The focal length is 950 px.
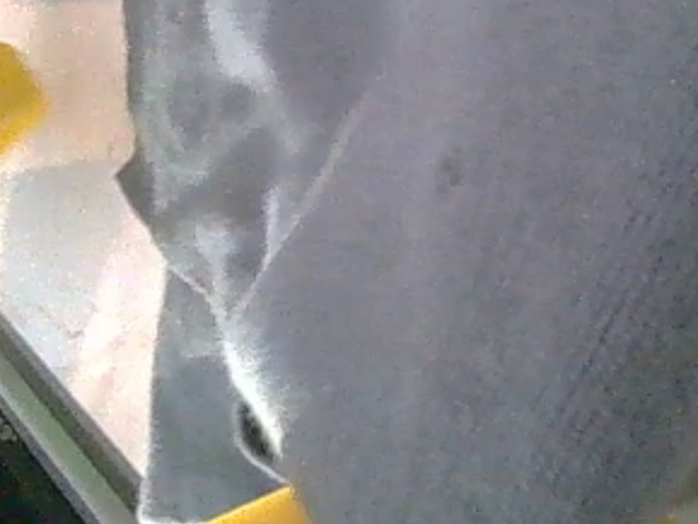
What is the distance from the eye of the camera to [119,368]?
306 millimetres

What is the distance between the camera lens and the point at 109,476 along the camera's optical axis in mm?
325

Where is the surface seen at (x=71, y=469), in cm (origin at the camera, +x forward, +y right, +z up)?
(35.0, -9.6, -7.1)

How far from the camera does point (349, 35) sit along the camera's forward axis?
17.2cm

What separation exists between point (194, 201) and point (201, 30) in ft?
0.13

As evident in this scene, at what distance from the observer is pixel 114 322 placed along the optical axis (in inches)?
11.97

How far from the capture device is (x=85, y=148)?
30.0cm

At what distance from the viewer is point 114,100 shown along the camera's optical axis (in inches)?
11.03

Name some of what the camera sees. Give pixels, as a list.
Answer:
- t-shirt [638, 13]

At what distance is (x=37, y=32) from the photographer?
315 mm

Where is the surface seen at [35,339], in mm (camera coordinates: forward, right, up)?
(359, -112, -27)

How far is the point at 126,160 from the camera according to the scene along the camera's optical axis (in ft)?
0.91
